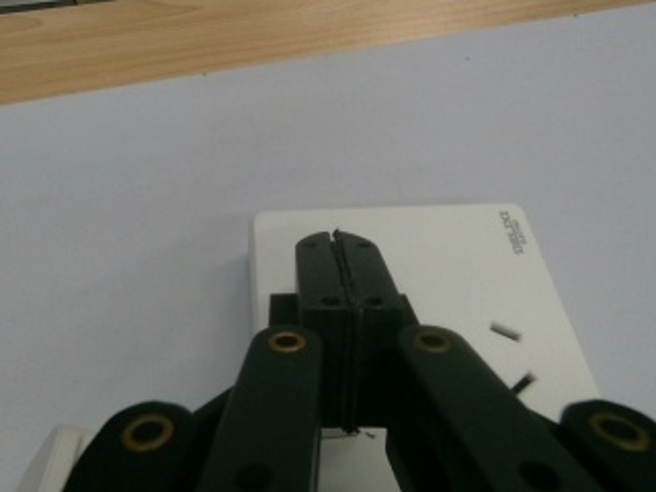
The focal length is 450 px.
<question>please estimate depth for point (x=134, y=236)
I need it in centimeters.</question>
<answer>14.9cm</answer>
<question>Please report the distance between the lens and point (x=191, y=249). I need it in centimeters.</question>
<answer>15.0cm</answer>
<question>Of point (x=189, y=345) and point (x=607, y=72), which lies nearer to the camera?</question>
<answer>point (x=189, y=345)</answer>
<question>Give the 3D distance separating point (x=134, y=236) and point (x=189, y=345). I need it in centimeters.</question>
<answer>4.4cm</answer>
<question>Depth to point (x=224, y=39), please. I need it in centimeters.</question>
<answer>23.8cm</answer>
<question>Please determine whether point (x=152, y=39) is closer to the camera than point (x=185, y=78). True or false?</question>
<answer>false</answer>
